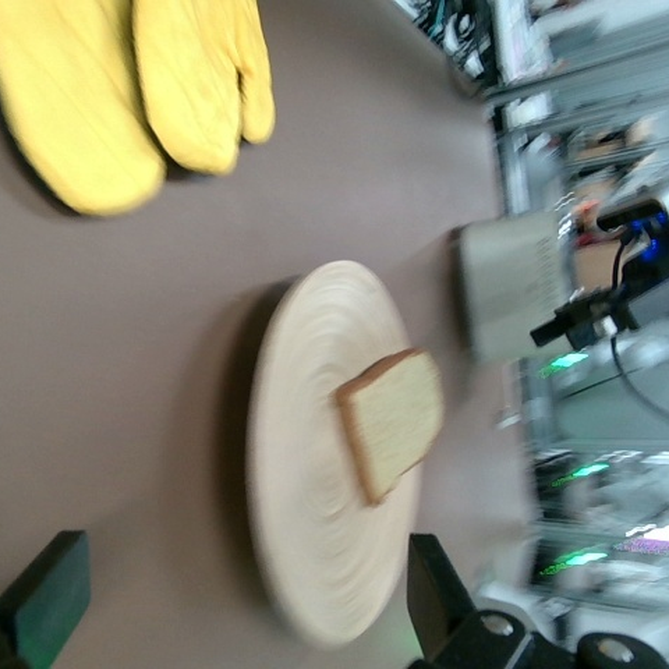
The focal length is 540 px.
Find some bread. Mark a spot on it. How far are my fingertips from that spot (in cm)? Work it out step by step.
Where the fingertips would meet: at (250, 544), depth ≈ 16.4 cm
Bread: at (393, 404), depth ≈ 49.0 cm
Ahead = object depth − fingertip depth = 49.0 − 16.4 = 32.6 cm
Right of the fingertips ≈ 10.9 cm
Down from the fingertips ≈ -0.4 cm
Straight-line distance = √(ahead² + right² + down²) = √(32.6² + 10.9² + (-0.4)²) = 34.4 cm
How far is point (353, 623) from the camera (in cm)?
43.3
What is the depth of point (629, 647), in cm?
9.4
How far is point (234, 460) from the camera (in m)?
0.371
